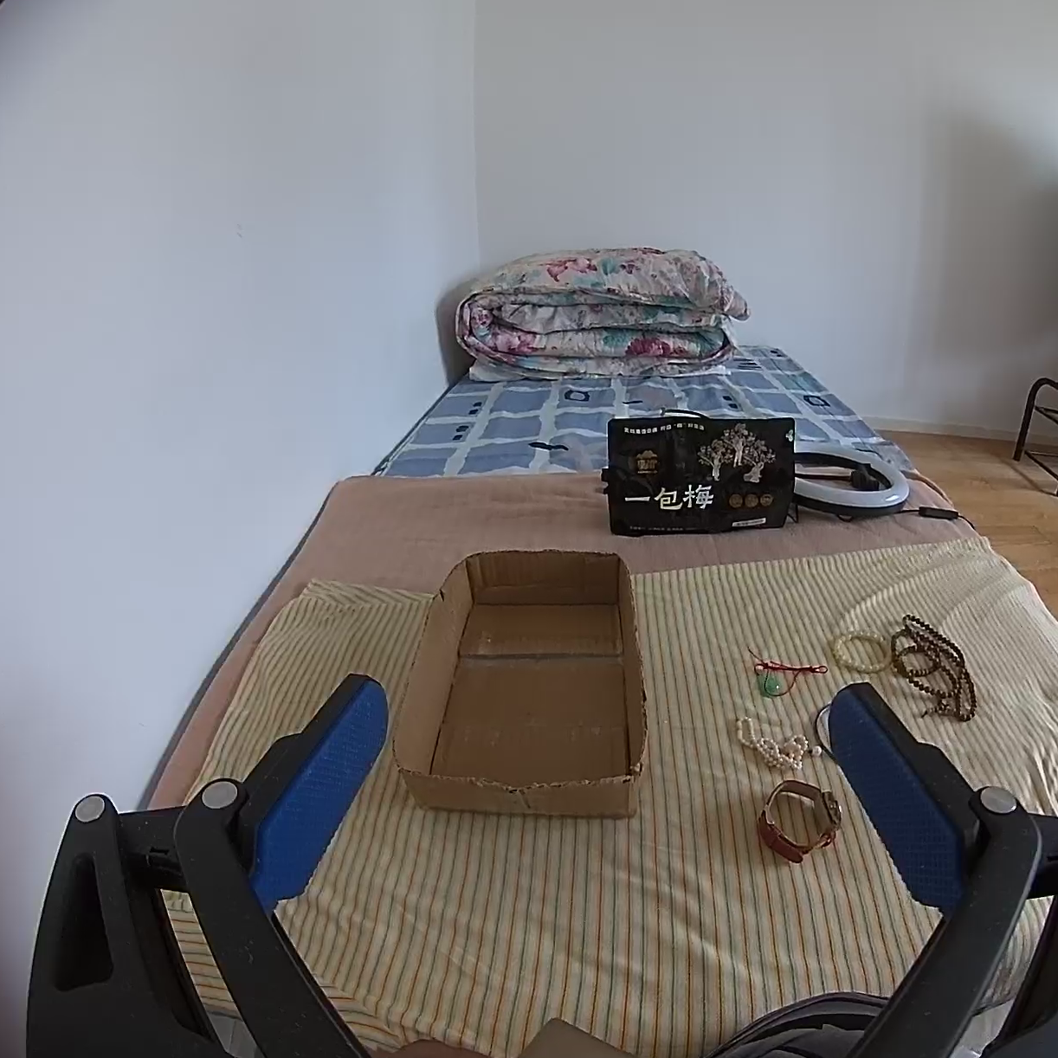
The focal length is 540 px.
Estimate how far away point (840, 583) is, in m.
0.57
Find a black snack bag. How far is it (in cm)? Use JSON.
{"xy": [680, 471], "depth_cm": 64.5}
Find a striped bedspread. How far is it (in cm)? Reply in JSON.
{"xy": [661, 929], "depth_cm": 27.2}
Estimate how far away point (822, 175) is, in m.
1.42
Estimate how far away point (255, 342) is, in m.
0.53
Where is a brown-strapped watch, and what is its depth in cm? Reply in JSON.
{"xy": [819, 800], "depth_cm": 33.8}
